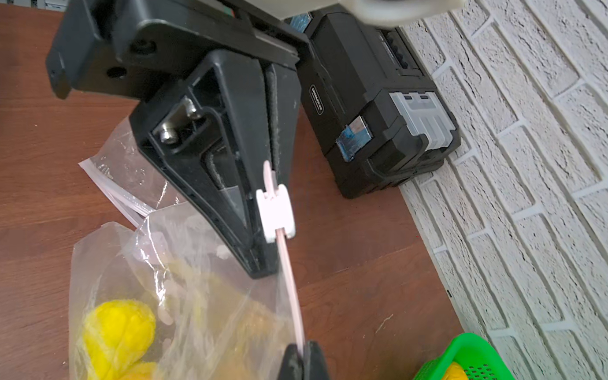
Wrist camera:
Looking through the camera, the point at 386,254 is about 57.0 cm away.
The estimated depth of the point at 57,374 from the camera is 30.9 cm.
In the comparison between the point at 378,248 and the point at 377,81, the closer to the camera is the point at 377,81.
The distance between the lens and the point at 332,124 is 56.7 cm.
